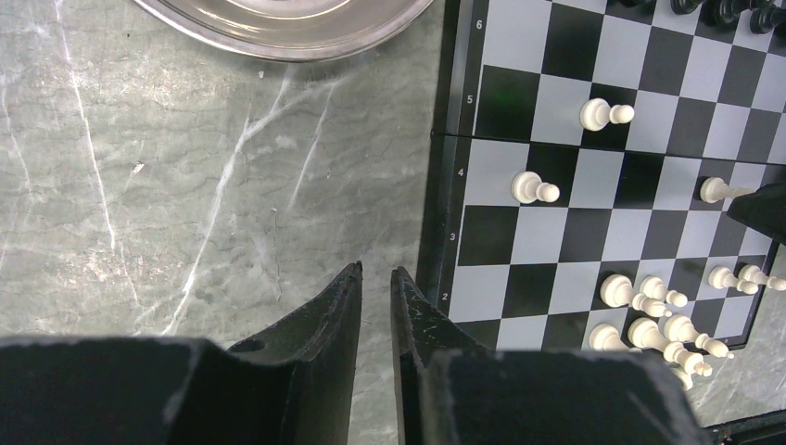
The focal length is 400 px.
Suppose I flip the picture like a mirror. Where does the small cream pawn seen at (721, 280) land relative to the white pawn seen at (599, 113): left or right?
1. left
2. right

1.

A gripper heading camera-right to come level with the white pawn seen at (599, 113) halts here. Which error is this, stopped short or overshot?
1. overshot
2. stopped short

2.

